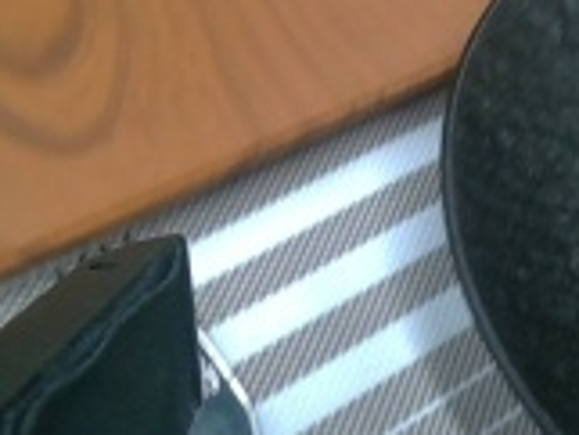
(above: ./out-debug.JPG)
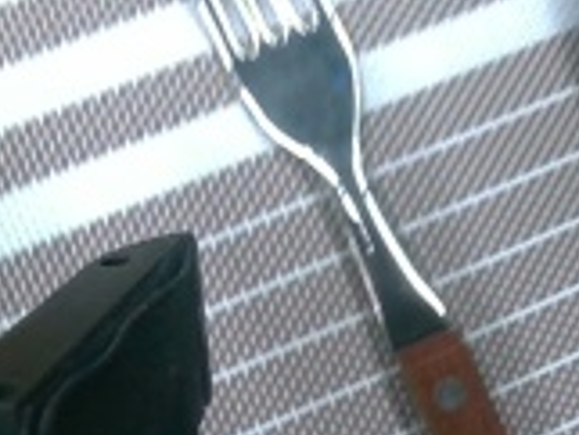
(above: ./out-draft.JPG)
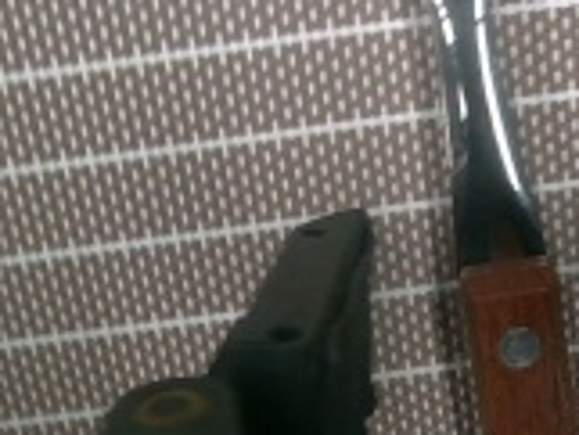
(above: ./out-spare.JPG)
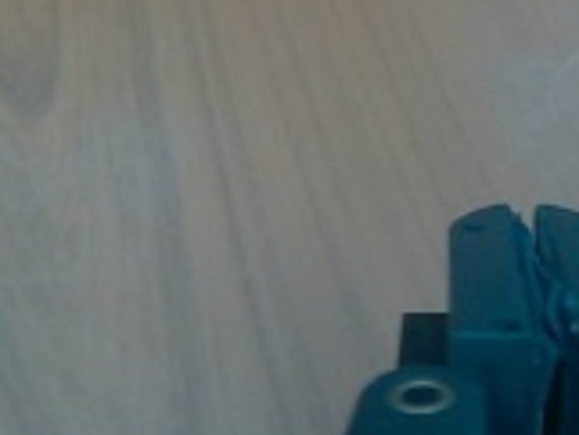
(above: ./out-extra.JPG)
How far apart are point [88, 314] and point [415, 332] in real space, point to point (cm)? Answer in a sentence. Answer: The direct distance between point [88, 314] and point [415, 332] works out to 9.2 cm.
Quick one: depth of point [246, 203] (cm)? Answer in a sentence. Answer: Point [246, 203] appears at a camera distance of 16.6 cm.
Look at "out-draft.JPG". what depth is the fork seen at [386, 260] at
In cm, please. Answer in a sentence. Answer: The camera is separated from the fork seen at [386, 260] by 15.7 cm.
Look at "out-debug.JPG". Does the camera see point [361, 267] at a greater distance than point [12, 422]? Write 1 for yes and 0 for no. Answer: 1
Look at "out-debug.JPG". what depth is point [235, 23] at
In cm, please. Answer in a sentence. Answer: The camera sees point [235, 23] at a depth of 23.6 cm.
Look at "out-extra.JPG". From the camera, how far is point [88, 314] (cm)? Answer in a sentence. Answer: In camera coordinates, point [88, 314] has a depth of 16.2 cm.
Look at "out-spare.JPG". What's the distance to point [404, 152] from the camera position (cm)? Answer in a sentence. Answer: Seen from the camera, point [404, 152] lies at a depth of 11.1 cm.
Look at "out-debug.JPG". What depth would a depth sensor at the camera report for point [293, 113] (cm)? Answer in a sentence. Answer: The camera sees point [293, 113] at a depth of 22.4 cm.
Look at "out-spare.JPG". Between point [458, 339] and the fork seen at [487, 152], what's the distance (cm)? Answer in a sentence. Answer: distance from point [458, 339] to the fork seen at [487, 152] is roughly 2.9 cm
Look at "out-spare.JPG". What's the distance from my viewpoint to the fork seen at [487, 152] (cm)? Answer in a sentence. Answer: The z-distance from the camera to the fork seen at [487, 152] is 10.7 cm.
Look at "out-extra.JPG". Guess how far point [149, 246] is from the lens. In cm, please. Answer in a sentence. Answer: The distance between the camera and point [149, 246] comes out to 16.5 cm.
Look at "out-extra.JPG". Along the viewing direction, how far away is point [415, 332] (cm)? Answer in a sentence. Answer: Looking through the camera, point [415, 332] is about 8.6 cm away.
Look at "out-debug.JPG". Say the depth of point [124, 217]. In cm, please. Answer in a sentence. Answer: The distance from the camera to point [124, 217] is 21.1 cm.
